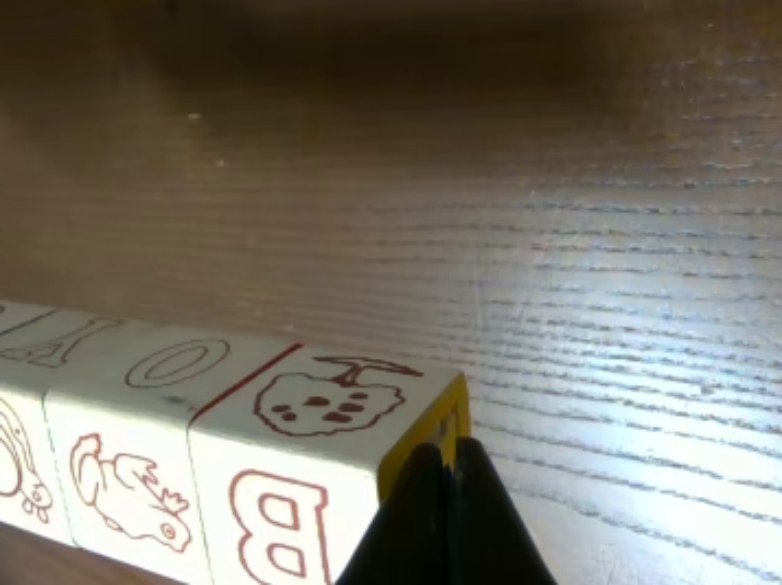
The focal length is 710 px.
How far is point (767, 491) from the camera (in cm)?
17.2
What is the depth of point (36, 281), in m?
0.292
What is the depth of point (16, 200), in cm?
28.4
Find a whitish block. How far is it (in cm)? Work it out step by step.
Location: (305, 441)
Endpoints: (211, 557), (394, 360)
Size in pixels = √((394 - 211)² + (557 - 360)²) = 269 px
True size ≈ 4.0 cm
Distance from the camera = focal length · true size / size in pixels = 710 · 4.0 / 269 = 10.6 cm
